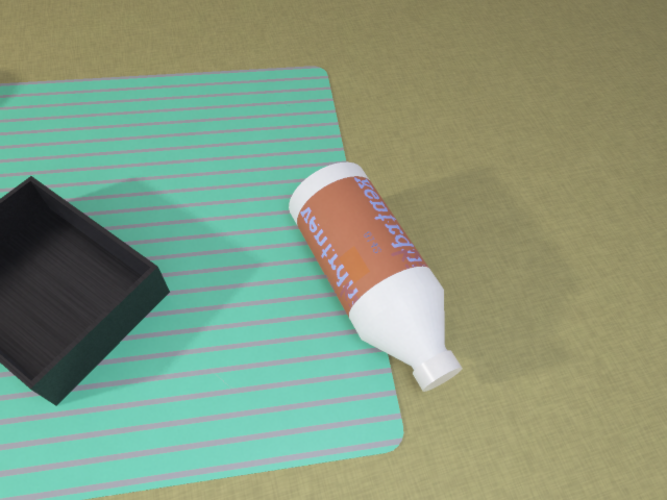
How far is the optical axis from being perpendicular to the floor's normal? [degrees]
59
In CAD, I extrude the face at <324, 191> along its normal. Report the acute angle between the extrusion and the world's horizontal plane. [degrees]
67
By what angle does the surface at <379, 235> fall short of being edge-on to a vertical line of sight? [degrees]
84
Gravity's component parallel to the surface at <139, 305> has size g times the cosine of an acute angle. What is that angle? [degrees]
0
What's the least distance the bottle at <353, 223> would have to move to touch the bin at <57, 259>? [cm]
10.6
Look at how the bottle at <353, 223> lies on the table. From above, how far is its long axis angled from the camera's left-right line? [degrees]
63
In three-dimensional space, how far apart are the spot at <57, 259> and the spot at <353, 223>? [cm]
23.5
